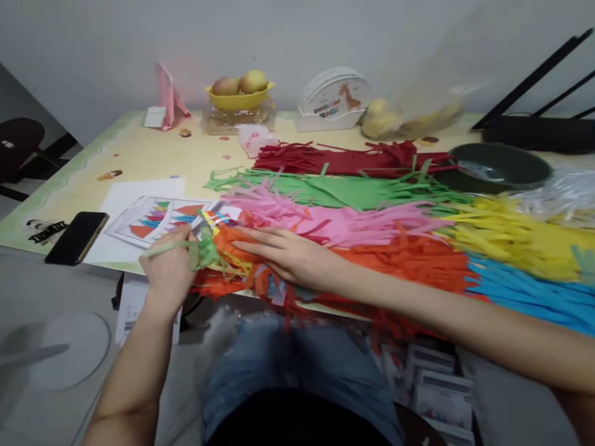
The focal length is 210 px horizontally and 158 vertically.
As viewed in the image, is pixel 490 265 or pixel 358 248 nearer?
pixel 358 248

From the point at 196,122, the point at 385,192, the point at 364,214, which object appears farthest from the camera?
the point at 196,122

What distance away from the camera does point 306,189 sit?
525 millimetres

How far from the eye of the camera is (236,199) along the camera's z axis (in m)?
0.462

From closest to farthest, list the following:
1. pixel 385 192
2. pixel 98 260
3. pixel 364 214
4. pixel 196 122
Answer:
pixel 98 260, pixel 364 214, pixel 385 192, pixel 196 122

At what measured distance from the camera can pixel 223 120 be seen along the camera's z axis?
2.194 feet

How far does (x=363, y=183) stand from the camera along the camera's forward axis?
0.573 meters

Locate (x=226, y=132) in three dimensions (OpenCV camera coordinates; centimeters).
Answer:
(-22.3, -39.6, 63.9)

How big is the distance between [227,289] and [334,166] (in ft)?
1.535

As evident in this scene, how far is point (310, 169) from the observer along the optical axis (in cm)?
55.7

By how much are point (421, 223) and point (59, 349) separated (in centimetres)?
152.5

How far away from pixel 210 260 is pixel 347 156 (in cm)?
52.6

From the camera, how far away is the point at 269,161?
22.51 inches

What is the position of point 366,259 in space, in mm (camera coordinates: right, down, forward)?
(113, 88, 440)

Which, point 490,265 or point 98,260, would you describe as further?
point 490,265

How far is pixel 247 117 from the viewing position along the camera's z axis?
66.3 cm

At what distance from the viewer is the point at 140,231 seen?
1.061 feet

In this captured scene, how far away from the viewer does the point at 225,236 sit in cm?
27.9

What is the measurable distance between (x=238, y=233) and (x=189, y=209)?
14.2 centimetres

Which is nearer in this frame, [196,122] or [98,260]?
[98,260]

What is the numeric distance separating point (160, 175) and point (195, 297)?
50.0 cm

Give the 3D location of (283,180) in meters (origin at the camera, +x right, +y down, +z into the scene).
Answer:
(-0.035, -0.138, 0.529)

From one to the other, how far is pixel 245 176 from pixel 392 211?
0.330 metres
